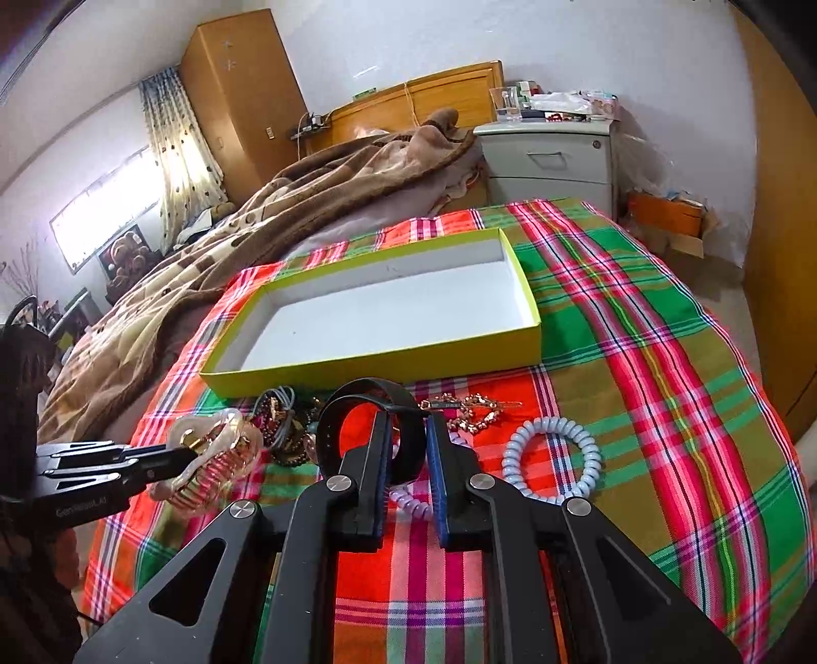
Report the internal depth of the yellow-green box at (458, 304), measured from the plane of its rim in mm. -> 30 mm
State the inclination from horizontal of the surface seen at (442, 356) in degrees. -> 90 deg
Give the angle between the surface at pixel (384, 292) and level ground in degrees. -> 2 deg
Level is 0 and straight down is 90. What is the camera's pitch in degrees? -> 39 deg
